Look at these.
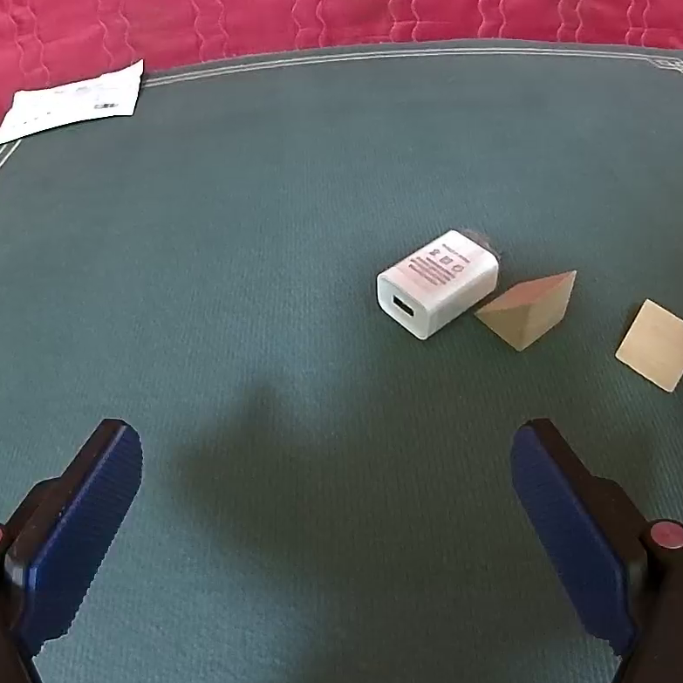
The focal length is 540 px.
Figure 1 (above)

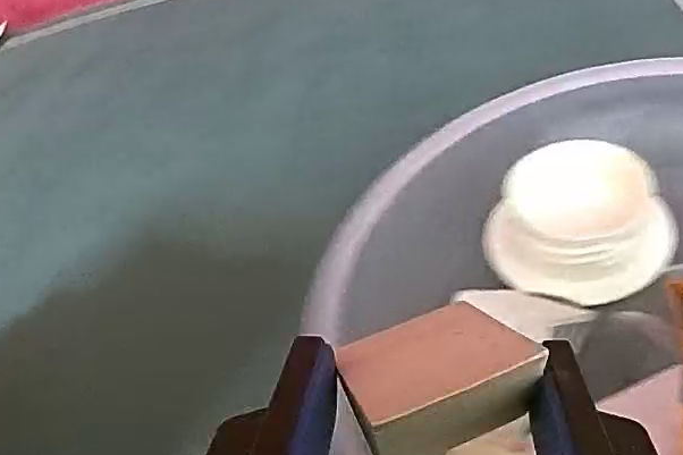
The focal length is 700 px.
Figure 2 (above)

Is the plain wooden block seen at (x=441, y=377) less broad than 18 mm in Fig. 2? No
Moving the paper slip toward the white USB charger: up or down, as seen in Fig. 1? Down
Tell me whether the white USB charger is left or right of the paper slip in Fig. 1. Right
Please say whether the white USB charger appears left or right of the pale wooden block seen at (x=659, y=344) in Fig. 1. Left
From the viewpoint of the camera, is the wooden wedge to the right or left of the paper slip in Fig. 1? Right
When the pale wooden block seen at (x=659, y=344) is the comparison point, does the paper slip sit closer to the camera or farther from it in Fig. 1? Farther
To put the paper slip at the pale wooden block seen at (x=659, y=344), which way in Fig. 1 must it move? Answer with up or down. Down
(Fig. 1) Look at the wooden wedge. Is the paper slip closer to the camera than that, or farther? Farther
